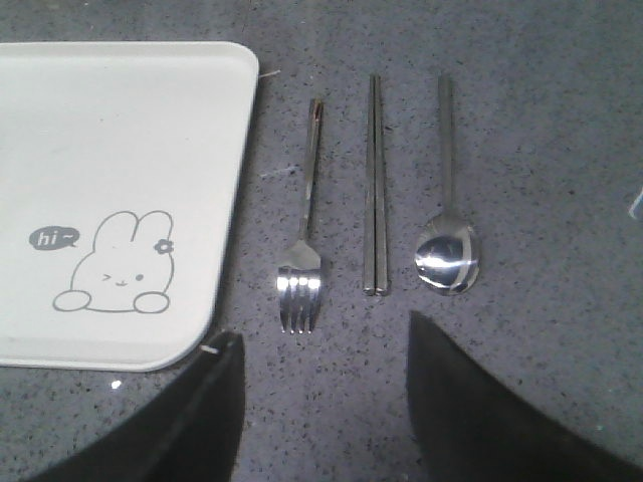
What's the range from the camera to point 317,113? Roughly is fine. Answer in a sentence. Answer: From the lens, point 317,113 is about 36 cm away.
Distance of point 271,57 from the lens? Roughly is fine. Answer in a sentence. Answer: Measured from the camera, point 271,57 is 40 cm away.
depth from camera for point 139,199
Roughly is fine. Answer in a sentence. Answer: The depth at point 139,199 is 33 cm.
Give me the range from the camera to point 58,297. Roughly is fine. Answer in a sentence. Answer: The range from the camera to point 58,297 is 29 cm.
